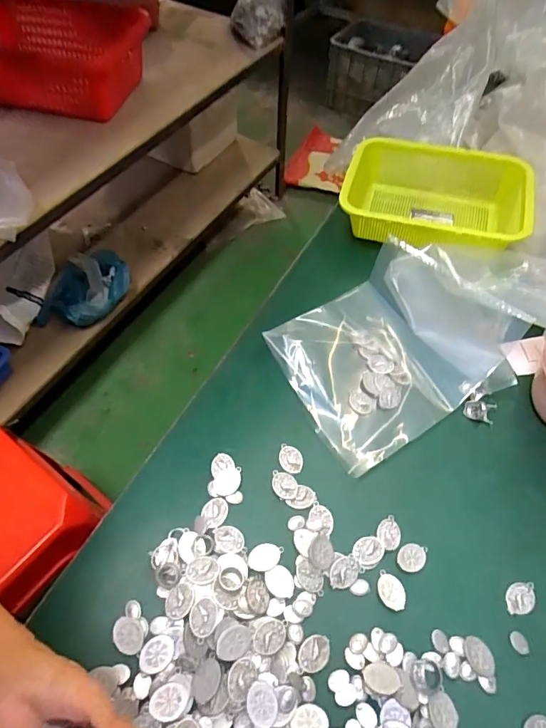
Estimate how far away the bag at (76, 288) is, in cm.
123.1
